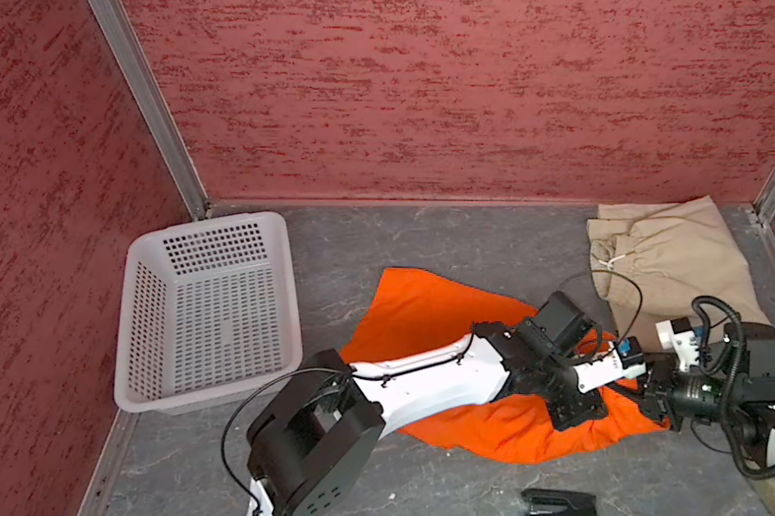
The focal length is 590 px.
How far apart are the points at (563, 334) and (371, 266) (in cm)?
52.5
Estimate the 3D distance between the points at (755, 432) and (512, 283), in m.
0.549
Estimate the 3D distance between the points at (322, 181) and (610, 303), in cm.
62.5
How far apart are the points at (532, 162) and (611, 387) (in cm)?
52.4
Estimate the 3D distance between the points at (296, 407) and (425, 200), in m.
0.802
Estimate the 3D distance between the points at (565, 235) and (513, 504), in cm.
54.1
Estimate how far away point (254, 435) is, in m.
0.535
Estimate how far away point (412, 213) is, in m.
1.228
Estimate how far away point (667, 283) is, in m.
1.084
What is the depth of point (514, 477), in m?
0.881
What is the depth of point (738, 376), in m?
0.684
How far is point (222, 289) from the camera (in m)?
1.087
